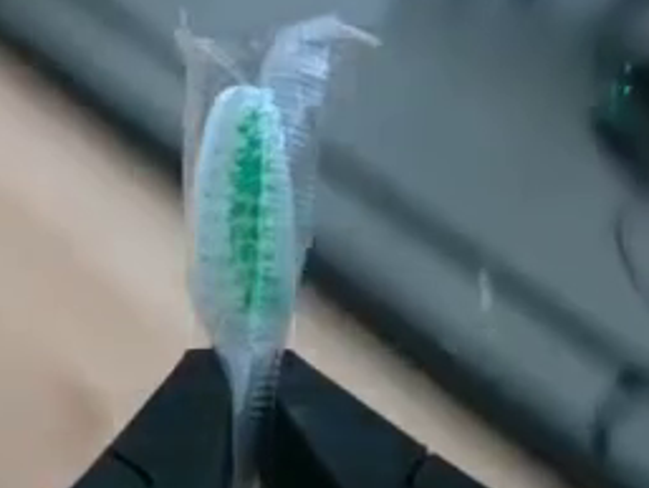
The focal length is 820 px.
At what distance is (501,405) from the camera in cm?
35.9

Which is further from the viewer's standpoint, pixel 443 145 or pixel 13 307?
pixel 443 145

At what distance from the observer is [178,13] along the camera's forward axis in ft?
7.00

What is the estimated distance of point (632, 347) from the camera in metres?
1.77

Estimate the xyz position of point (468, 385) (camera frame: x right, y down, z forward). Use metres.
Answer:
(0.058, 0.060, 0.363)

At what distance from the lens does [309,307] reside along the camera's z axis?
38.2 cm

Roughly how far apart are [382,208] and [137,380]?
153.2 cm

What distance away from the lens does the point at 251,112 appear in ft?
0.33

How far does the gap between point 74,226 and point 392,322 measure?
15.2 centimetres

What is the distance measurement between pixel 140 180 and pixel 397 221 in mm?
1435

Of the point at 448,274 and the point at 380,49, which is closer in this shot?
the point at 448,274

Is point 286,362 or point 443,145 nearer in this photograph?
point 286,362

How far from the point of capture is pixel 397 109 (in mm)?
2128

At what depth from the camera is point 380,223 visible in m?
1.79

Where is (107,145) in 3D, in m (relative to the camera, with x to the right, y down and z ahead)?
(-0.114, -0.052, 0.414)

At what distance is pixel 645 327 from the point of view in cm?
182.7

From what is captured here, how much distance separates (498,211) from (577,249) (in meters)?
0.18

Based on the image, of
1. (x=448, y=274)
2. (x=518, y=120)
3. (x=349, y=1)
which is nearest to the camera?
(x=448, y=274)

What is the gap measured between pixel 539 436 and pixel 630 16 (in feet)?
9.25

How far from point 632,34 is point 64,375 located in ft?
9.19

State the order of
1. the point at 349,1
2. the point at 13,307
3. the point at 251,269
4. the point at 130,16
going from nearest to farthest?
1. the point at 251,269
2. the point at 13,307
3. the point at 130,16
4. the point at 349,1

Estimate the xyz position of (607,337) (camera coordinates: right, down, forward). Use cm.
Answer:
(54.9, 18.7, 177.0)

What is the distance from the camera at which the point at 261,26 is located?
221.5 cm
